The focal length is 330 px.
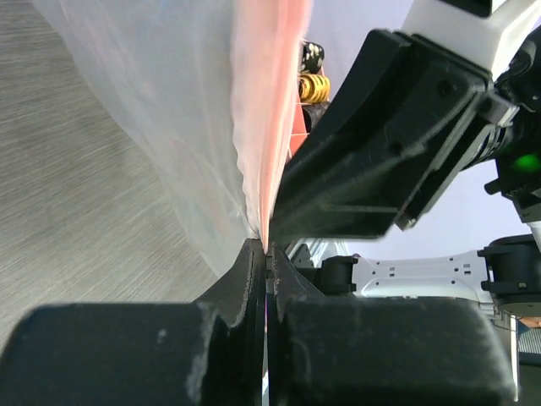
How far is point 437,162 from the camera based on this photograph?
169 mm

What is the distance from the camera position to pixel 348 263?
576mm

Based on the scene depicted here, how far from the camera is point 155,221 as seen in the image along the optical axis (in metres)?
0.404

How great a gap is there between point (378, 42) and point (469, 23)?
40mm

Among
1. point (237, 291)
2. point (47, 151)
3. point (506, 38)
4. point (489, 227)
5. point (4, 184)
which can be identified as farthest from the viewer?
point (489, 227)

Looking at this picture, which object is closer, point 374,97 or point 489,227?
point 374,97

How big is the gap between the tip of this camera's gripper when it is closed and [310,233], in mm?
45

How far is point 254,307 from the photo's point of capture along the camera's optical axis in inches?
3.07

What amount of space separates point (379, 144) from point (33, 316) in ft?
0.512

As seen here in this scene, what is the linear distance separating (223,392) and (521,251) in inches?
19.96

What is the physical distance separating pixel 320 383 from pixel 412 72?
0.170 m

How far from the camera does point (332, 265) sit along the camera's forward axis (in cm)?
58.9

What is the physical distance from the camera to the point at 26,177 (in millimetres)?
291

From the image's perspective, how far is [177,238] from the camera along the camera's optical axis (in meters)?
0.430

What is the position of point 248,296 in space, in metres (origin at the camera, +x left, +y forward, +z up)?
(0.006, 0.083, -0.023)

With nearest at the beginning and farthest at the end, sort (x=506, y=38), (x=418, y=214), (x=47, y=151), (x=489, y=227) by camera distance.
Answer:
1. (x=506, y=38)
2. (x=418, y=214)
3. (x=47, y=151)
4. (x=489, y=227)

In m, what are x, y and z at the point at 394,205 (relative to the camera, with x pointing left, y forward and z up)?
(-0.069, 0.187, -0.001)

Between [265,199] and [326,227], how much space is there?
4.6cm

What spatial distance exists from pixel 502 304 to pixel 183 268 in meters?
0.413

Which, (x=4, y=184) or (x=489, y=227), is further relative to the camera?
(x=489, y=227)

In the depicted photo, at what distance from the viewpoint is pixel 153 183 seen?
0.408 meters

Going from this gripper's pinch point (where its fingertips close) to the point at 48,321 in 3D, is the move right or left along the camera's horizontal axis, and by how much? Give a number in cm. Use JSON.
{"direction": "left", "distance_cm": 1.9}

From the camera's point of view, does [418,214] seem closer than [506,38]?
No

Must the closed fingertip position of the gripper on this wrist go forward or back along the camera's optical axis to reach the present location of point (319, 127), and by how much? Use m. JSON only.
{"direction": "forward", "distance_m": 0.031}

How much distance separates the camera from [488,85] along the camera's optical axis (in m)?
0.144

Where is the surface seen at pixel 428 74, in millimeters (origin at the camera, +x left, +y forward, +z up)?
(-71, 149, 59)

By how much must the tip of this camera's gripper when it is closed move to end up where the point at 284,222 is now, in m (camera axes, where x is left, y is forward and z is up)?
(-0.010, 0.020, 0.009)
